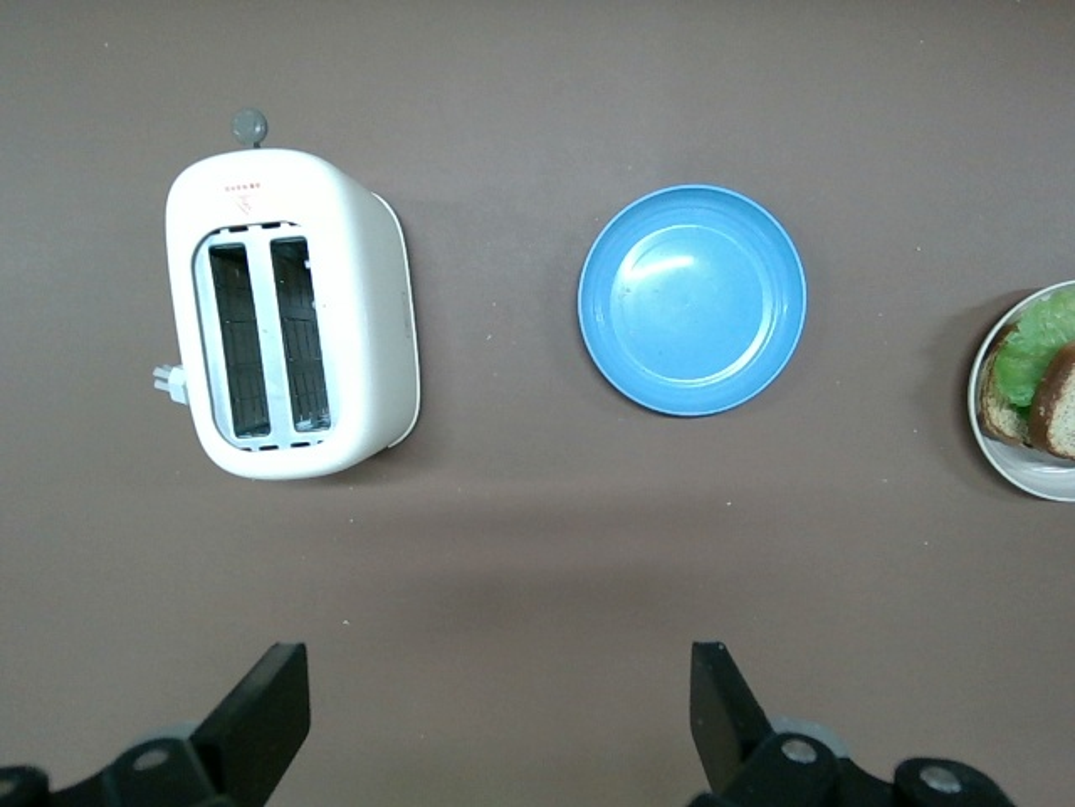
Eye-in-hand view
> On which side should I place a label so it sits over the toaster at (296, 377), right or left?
left
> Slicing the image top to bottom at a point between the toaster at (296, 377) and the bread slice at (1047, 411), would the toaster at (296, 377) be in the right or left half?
left
